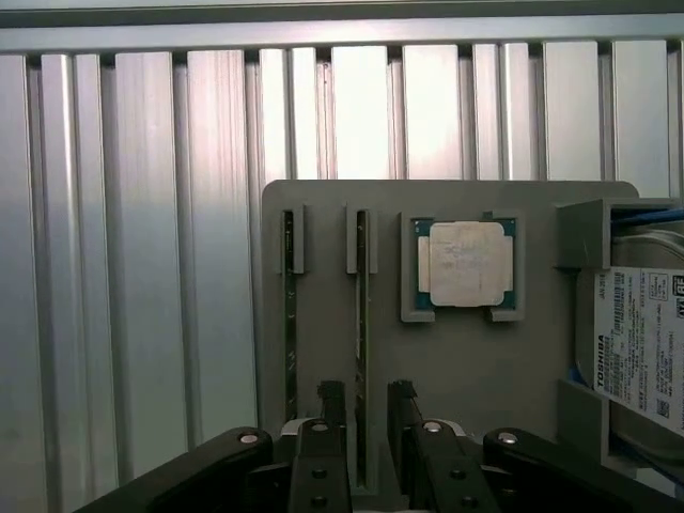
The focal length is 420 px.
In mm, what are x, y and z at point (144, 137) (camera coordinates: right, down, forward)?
(-108, -69, 231)

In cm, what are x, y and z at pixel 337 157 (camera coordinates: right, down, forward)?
(-0.2, -5.7, 23.2)

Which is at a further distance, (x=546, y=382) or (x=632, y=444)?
(x=546, y=382)

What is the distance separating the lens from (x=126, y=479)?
0.762 feet

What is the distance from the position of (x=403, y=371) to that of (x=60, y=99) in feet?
0.788

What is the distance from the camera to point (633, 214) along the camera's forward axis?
193mm

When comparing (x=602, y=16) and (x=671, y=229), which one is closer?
(x=671, y=229)

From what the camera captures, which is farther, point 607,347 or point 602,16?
point 602,16

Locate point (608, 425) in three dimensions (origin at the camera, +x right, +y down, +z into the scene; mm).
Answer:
(124, 76, 193)

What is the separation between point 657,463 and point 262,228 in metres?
0.206

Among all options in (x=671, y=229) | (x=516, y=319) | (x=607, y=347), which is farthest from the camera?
(x=516, y=319)

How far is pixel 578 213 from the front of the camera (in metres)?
0.209

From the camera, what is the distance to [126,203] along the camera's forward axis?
0.759 feet

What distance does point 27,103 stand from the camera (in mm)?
230

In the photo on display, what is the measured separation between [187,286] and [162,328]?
0.027m

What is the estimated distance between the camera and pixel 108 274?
0.231m

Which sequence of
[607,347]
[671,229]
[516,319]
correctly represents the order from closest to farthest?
[671,229] → [607,347] → [516,319]

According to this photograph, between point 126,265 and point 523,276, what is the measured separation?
0.213 metres

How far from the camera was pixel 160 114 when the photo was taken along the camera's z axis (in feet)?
0.760

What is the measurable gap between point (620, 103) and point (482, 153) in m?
0.084

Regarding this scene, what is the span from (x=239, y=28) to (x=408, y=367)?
208 millimetres

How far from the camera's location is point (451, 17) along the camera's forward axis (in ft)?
0.768

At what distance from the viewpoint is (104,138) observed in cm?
23.2
